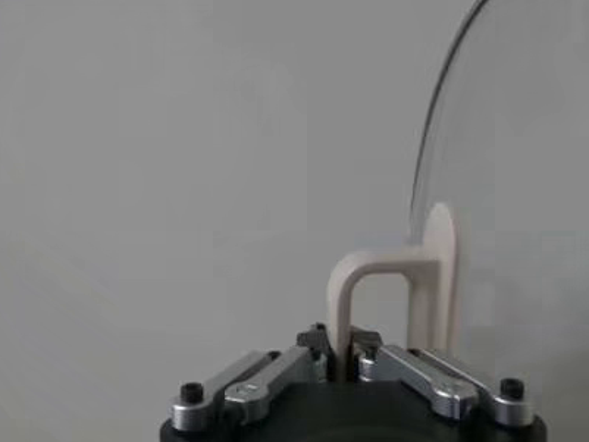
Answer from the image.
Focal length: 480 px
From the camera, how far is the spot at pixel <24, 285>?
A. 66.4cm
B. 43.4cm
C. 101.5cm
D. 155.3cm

A

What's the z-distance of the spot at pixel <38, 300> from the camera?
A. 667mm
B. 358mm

A

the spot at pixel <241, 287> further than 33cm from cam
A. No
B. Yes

B

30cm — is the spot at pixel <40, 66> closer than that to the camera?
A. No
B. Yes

A

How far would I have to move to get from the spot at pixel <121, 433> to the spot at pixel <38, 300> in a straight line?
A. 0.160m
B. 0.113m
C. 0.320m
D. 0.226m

D

